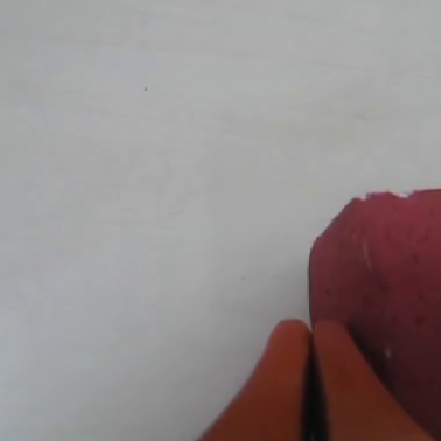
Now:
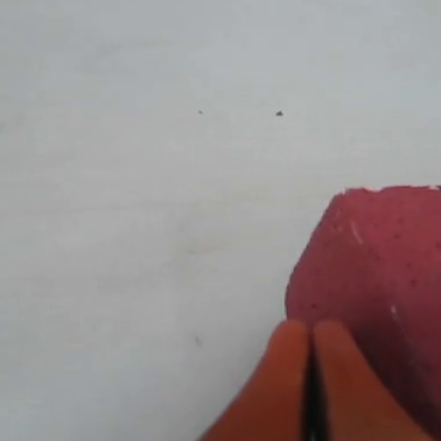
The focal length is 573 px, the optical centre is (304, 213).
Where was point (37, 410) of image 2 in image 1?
[197, 241]
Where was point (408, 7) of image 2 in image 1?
out of view
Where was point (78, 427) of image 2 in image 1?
[232, 263]
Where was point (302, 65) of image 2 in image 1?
out of view
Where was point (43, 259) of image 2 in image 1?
[204, 105]
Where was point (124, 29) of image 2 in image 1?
out of view
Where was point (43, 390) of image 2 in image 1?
[203, 225]
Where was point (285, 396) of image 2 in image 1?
on the gripper
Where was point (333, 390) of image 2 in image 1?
on the gripper
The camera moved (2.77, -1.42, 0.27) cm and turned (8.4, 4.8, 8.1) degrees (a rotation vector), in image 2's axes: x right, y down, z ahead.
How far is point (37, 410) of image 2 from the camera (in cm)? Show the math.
Match in image 1: (197, 241)
Lens distortion: small
Without the rotation = (197, 241) rotated by (-8.4, -4.8, -8.1) degrees = (155, 347)
Disparity in x = 155 - 37 = 118 px
Pixels from centre = 155 - 304 = -149 px
Depth = (focal length * move right - pixels from centre * move ahead) / disparity = (573 * 2.77 - (-149) * 0.27) / 118 = (1587.21 - (-40.23)) / 118 = 1627.44 / 118 = 13.8 cm
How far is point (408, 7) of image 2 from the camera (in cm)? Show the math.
Match in image 1: out of view, so can't triangulate
Depth by eye ≈ 27.4 cm
